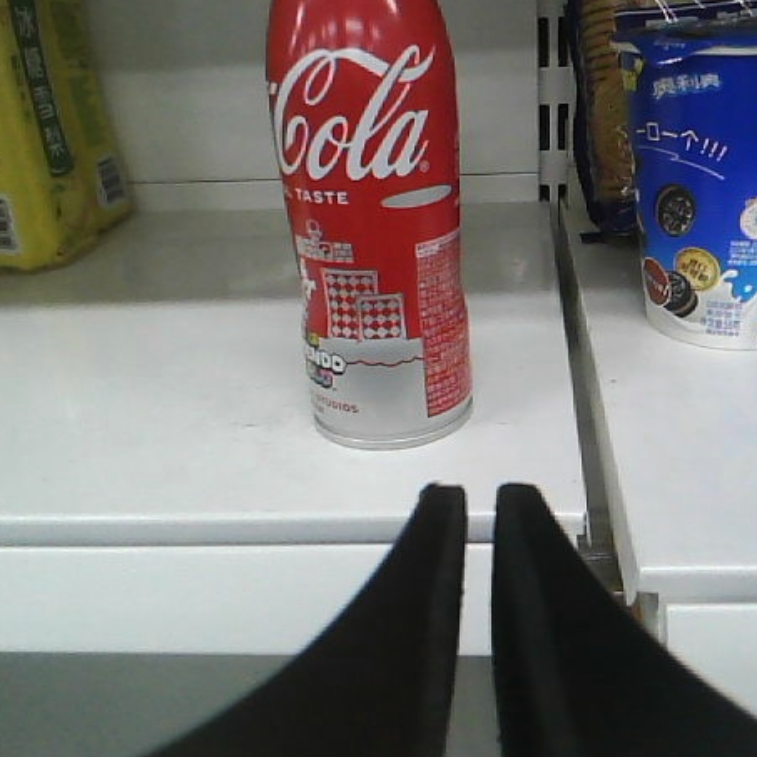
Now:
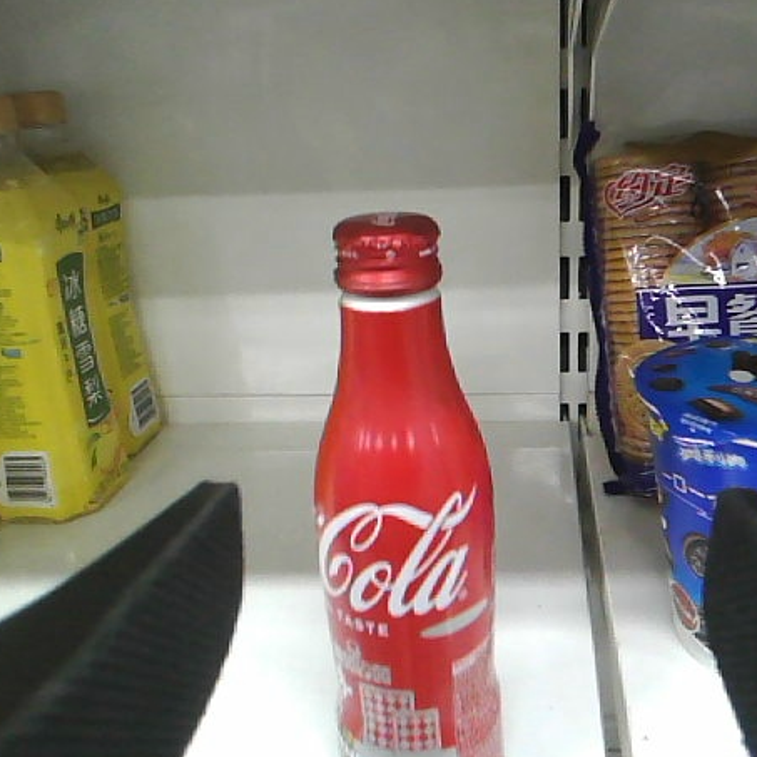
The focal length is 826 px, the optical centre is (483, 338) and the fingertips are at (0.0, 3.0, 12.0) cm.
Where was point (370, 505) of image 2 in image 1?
[322, 51]
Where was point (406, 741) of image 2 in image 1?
[371, 328]
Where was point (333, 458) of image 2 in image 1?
[284, 12]
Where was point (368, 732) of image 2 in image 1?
[332, 325]
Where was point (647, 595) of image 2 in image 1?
[621, 300]
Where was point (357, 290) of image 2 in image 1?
out of view
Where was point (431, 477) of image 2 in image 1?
[387, 21]
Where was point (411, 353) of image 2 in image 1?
out of view
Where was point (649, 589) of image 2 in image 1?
[623, 296]
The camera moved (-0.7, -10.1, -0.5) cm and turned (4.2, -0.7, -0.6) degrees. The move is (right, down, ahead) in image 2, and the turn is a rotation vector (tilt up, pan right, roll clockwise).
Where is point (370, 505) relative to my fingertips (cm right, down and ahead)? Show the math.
In image 1: (322, 51)
Lens distortion: small
With the camera's turn undone = (322, 51) rotated by (-4.2, 0.7, 0.6) degrees = (339, 116)
Disparity in y = 116 − 505 = -389 px
Pixels from centre = 116 − 338 = -222 px
Depth = (focal length × move down − pixels from centre × move ahead) ÷ disparity = (826 × (-10.1) − (-222) × (-0.5)) ÷ (-389) = (-8342.6 − 111) ÷ (-389) = -8453.6 ÷ (-389) = 21.7 cm
Right of the camera = (x − centre x) × depth ÷ focal length = (370 − 483) × 21.7 ÷ 826 = -3.0 cm
Down from the camera = (y − centre y) × depth ÷ focal length = (505 − 338) × 21.7 ÷ 826 = 4.4 cm
From the fingertips = (right, down, depth) − fingertips = (-3.0, 4.4, 21.7) − (0.0, 3.0, 12.0) = (-3.0, 1.4, 9.7) cm
If I closed now, would that point be between the fingertips? no
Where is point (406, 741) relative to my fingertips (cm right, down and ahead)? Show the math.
In image 1: (371, 328)
Lens distortion: small
With the camera's turn undone = (371, 328) rotated by (-4.2, 0.7, 0.6) degrees = (381, 387)
Disparity in y = 387 − 741 = -354 px
Pixels from centre = 387 − 338 = 49 px
Depth = (focal length × move down − pixels from centre × move ahead) ÷ disparity = (826 × (-10.1) − 49 × (-0.5)) ÷ (-354) = (-8342.6 − (-24.5)) ÷ (-354) = -8318.1 ÷ (-354) = 23.5 cm
Right of the camera = (x − centre x) × depth ÷ focal length = (406 − 483) × 23.5 ÷ 826 = -2.2 cm
Down from the camera = (y − centre y) × depth ÷ focal length = (741 − 338) × 23.5 ÷ 826 = 11.5 cm
From the fingertips = (right, down, depth) − fingertips = (-2.2, 11.5, 23.5) − (0.0, 3.0, 12.0) = (-2.2, 8.5, 11.5) cm
If I closed now, would that point be between the fingertips? no
